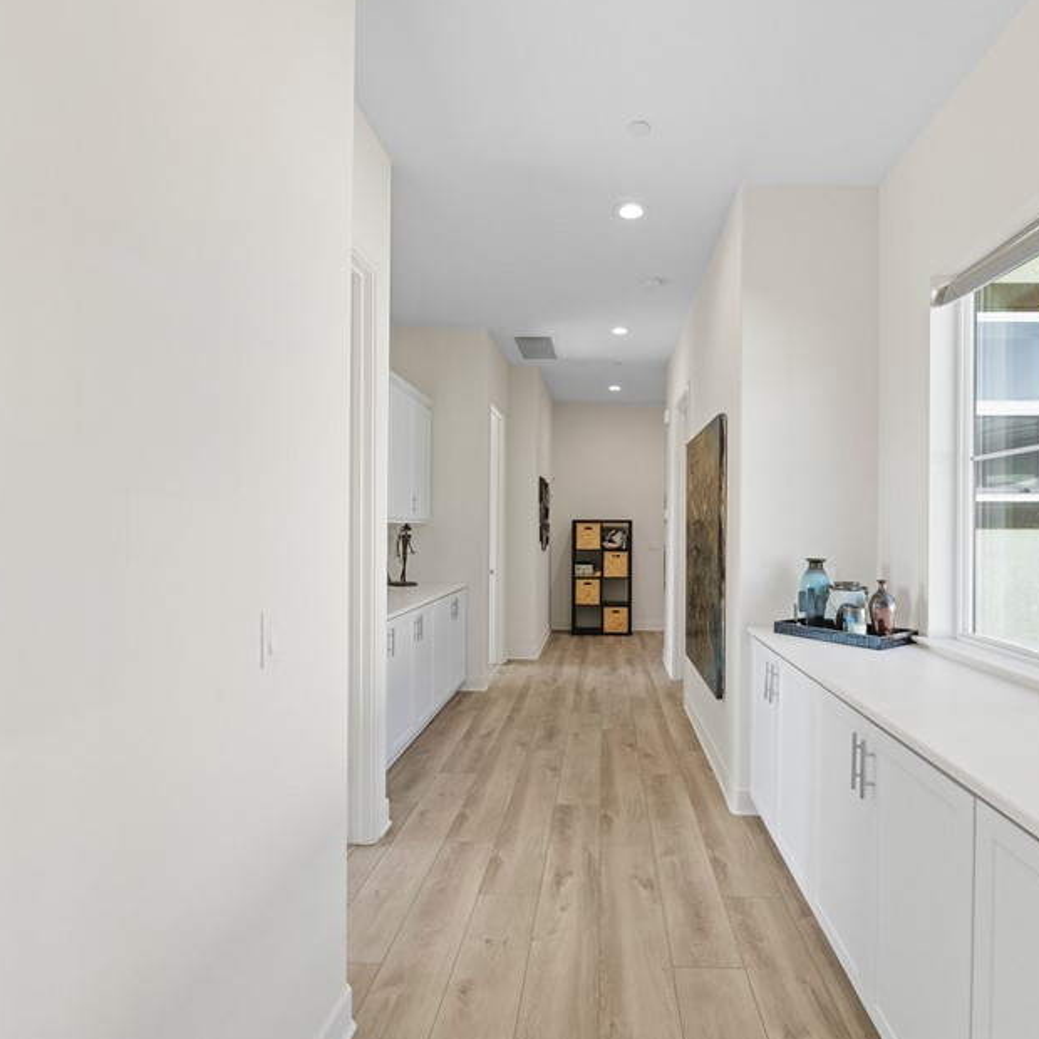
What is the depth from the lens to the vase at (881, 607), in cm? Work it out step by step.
Opposite edges: (881, 578), (881, 636)
Real span parallel to the image plane ≈ 22.9 cm
Span in the image = 636 - 578 = 58 px
Focal length ≈ 610 px
Distance = focal length × real span / span in the image = 610 × 22.9 / 58 = 240.8 cm
